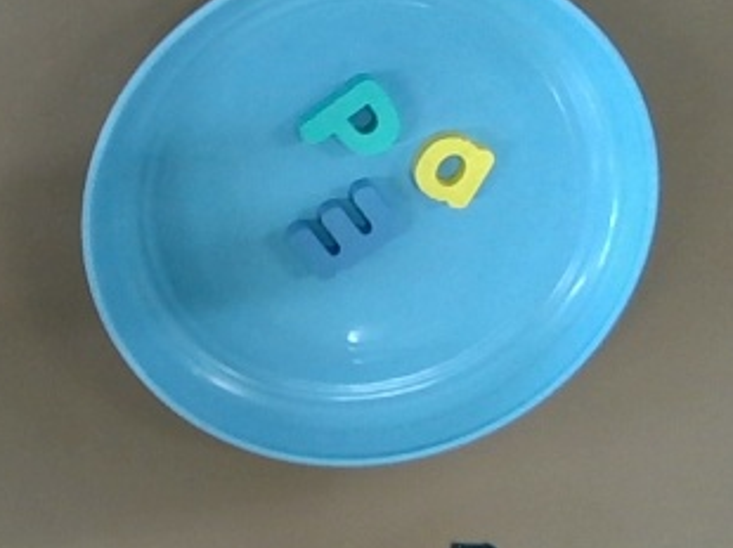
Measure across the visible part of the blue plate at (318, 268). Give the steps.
True size ≈ 19.6 cm
Opposite edges: (86, 205), (656, 205)
Size in pixels = 656 - 86 = 570 px
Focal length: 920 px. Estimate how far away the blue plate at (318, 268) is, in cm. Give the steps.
Distance = focal length × true size / size in pixels = 920 × 19.6 / 570 = 31.6 cm
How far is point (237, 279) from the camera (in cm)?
33.8
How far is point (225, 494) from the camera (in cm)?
38.8
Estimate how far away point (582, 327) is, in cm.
34.1
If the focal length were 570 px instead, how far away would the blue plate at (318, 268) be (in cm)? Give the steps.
Distance = focal length × true size / size in pixels = 570 × 19.6 / 570 = 19.6 cm
